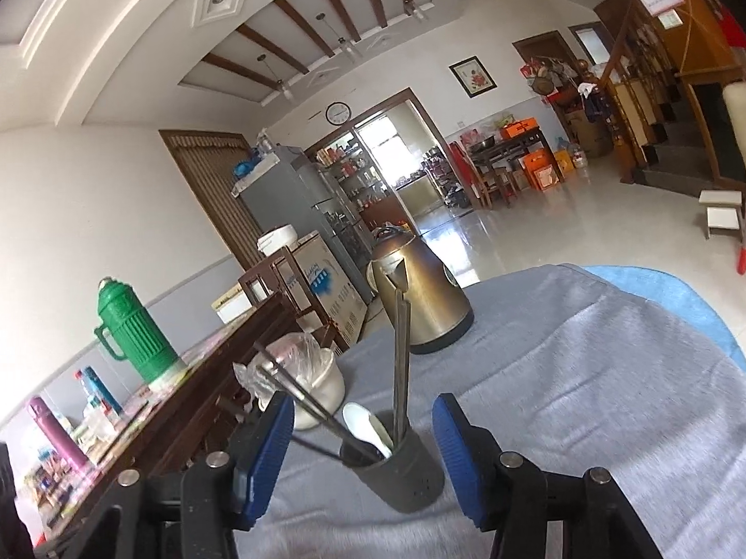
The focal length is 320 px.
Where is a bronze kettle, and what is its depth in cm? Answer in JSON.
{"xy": [404, 263], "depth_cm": 54.3}
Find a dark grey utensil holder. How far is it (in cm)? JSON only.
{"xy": [407, 480], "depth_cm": 28.7}
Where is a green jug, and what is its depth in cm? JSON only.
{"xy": [142, 345], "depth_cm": 69.1}
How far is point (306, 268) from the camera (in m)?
2.308
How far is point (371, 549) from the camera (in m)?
0.283
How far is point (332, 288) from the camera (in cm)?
255.3
